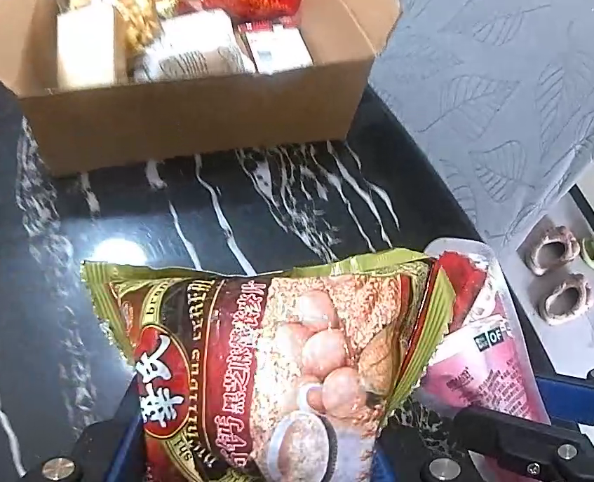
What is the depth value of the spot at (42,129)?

23.7 cm

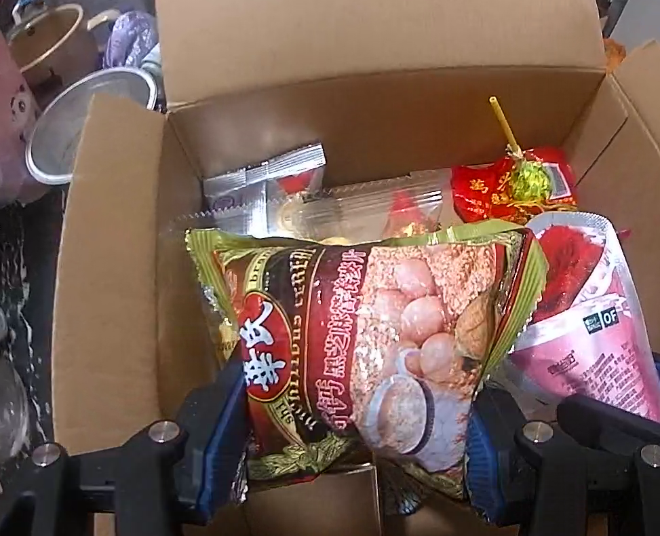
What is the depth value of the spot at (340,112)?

19.0 cm

